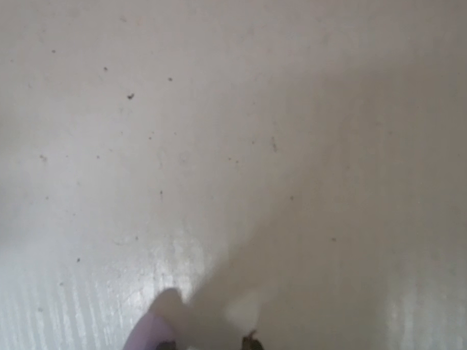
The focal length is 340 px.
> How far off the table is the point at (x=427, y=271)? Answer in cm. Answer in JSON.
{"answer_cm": 0.0}
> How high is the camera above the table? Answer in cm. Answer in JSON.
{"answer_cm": 9.3}
